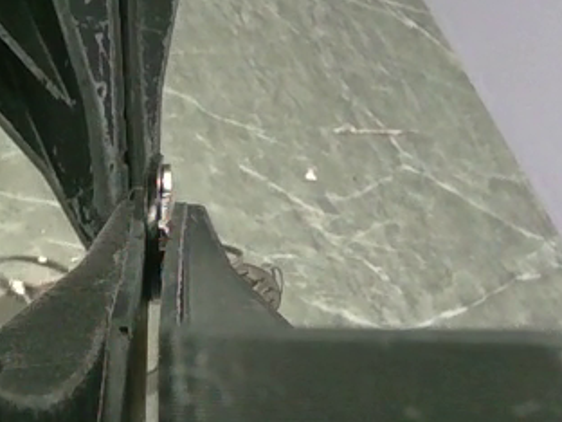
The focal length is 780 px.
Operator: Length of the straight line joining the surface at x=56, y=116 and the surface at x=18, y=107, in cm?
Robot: Around 1.5 centimetres
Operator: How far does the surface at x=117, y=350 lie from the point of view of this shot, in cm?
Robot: Around 8.0 centimetres
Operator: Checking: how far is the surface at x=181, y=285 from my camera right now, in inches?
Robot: Around 3.9 inches
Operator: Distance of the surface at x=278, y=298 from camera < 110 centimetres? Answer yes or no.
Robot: Yes
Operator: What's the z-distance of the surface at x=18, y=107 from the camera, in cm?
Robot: Around 19.6 centimetres
